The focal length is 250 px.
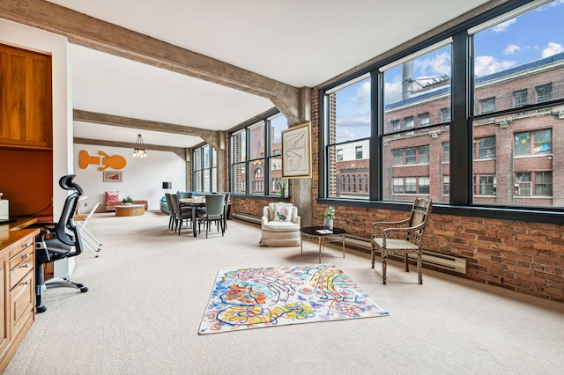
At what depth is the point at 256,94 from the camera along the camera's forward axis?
17.3 feet

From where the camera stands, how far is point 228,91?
578 centimetres

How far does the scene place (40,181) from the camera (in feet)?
10.0

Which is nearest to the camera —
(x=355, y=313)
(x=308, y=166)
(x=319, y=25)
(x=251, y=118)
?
(x=355, y=313)

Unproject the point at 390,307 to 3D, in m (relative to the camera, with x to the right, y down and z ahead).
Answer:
(1.03, 1.14, 2.39)

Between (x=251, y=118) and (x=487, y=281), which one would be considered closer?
(x=487, y=281)

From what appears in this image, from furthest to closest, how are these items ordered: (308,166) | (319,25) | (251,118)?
(251,118), (308,166), (319,25)

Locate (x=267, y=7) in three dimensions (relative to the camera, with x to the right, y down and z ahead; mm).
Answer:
(-175, -2172, 3043)

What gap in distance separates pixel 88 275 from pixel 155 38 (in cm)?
344

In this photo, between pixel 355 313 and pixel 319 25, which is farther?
pixel 319 25

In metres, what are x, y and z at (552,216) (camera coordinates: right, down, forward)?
(2.67, 0.29, 2.49)

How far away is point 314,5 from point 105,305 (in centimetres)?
399

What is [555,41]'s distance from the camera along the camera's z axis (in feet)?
8.79

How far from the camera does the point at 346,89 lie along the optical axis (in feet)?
16.8

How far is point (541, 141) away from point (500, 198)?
72cm

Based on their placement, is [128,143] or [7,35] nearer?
[7,35]

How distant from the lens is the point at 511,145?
2.94 meters

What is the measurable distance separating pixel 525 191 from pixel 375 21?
2.74m

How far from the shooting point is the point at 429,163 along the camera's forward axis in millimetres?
3764

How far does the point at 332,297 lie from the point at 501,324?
4.63ft

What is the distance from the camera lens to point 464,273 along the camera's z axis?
3.12 m

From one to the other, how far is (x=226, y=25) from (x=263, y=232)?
340cm

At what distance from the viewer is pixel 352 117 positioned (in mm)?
4961
